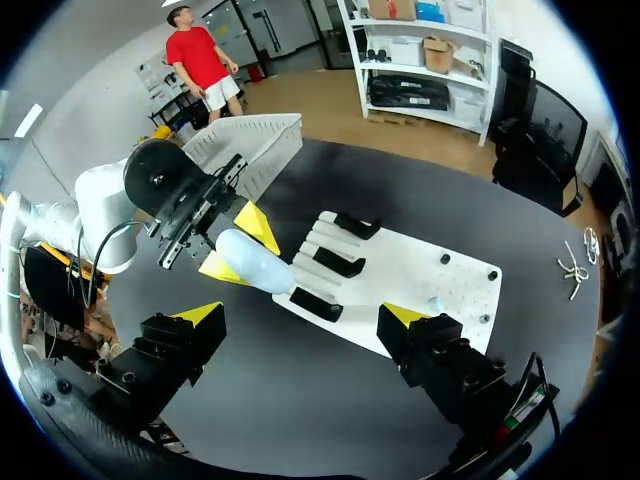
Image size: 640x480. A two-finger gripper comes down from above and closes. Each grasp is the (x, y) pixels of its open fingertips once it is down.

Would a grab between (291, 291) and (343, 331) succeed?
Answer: Yes

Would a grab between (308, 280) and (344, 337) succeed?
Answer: Yes

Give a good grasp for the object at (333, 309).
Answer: [[310, 322], [327, 293]]

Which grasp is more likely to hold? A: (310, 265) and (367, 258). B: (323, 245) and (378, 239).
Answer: A

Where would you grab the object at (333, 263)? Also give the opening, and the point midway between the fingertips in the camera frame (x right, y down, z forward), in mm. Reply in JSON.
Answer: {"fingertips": [[333, 281], [346, 253]], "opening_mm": 42, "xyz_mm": [41, 44, 271]}

